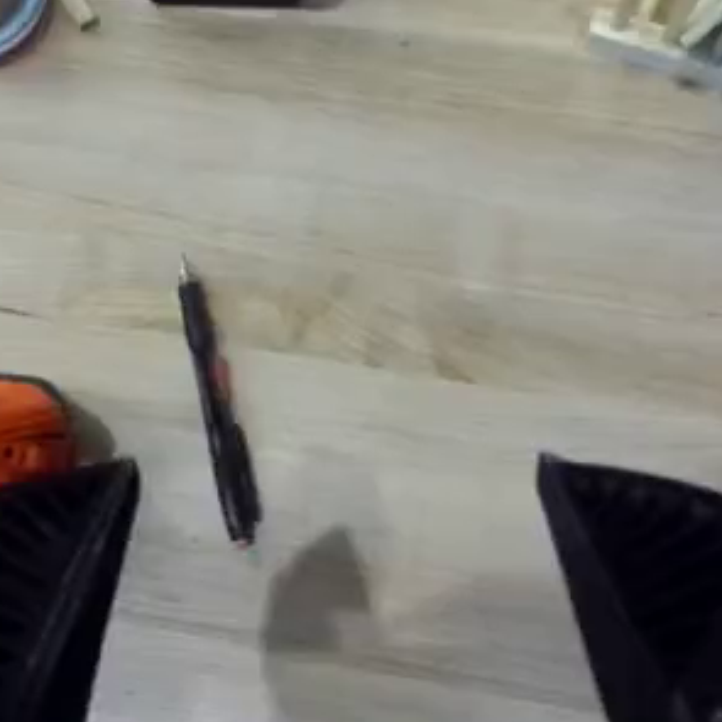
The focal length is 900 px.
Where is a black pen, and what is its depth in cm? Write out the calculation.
Pixel: (226, 436)
Edges: (188, 259), (249, 544)
Apparent span = sqrt((249 - 188)^2 + (544 - 259)^2) = 291 px
Actual span ≈ 14.6 cm
Depth = focal length * actual span / apparent span = 900 * 14.6 / 291 = 45.2 cm
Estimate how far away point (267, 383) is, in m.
0.428
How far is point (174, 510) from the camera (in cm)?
41.7
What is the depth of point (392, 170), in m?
0.451
